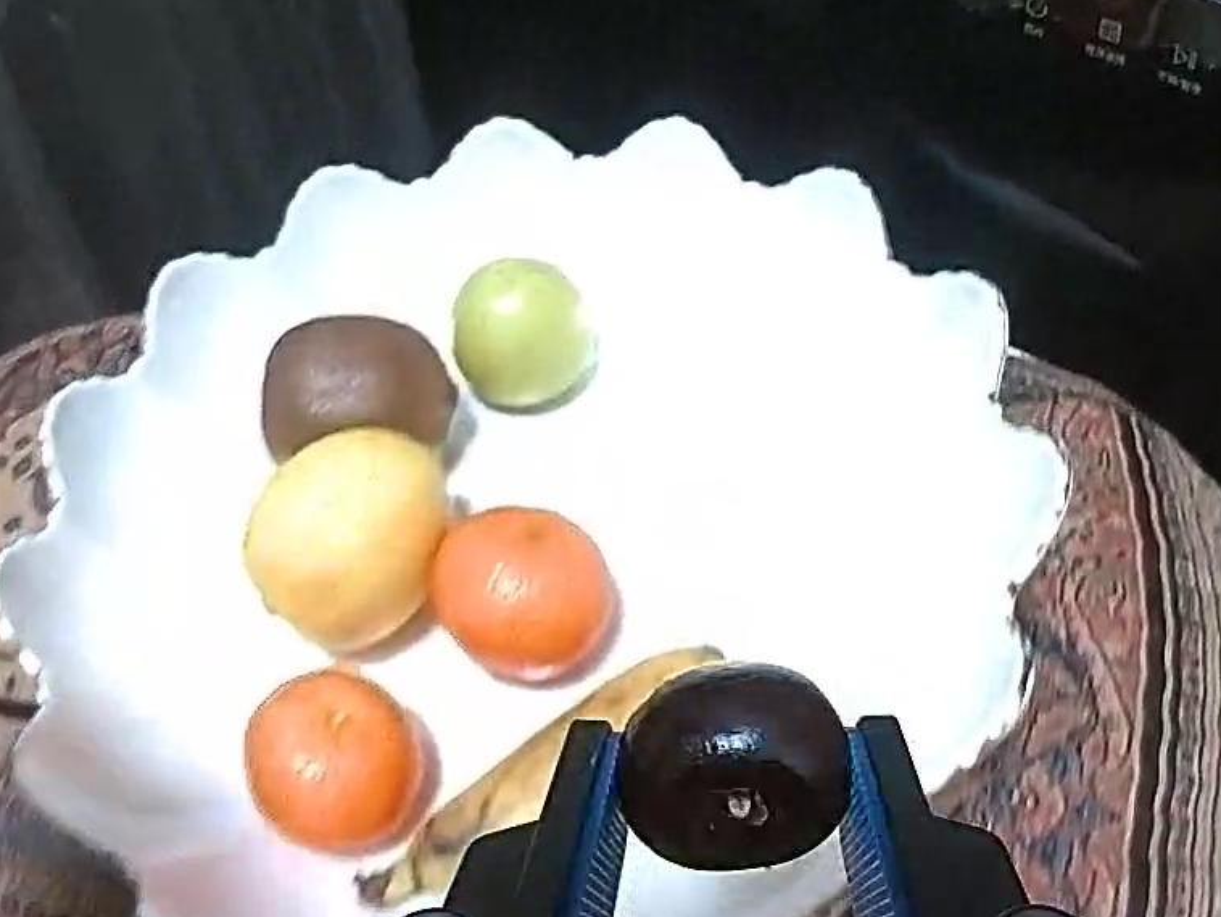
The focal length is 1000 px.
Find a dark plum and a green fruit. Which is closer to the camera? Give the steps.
Dark plum: at (736, 767), depth ≈ 10.9 cm
Green fruit: at (524, 332), depth ≈ 30.6 cm
Comparison: 10.9 < 30.6
Closer to the camera: dark plum
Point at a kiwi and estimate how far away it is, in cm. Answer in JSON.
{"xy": [355, 381], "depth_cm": 27.7}
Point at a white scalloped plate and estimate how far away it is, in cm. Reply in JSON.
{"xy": [814, 410], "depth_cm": 30.3}
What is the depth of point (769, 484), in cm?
30.1
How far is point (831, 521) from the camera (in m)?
0.28
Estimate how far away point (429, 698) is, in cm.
26.4
